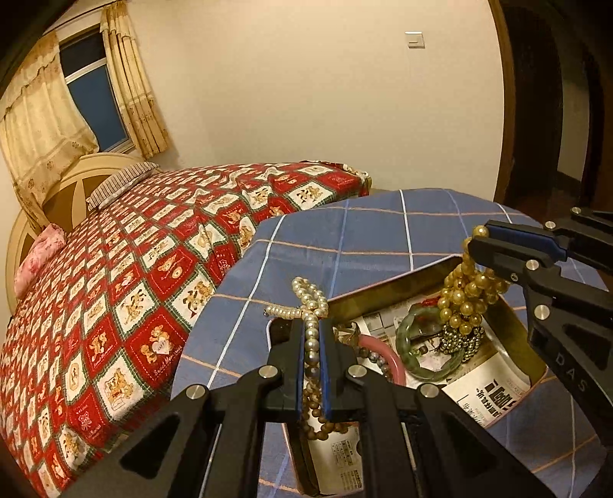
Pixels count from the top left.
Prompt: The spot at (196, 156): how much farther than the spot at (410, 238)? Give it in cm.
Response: 174

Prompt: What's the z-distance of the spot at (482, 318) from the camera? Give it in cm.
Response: 19

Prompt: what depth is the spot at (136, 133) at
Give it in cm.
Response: 139

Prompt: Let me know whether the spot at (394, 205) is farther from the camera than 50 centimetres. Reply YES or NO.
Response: NO

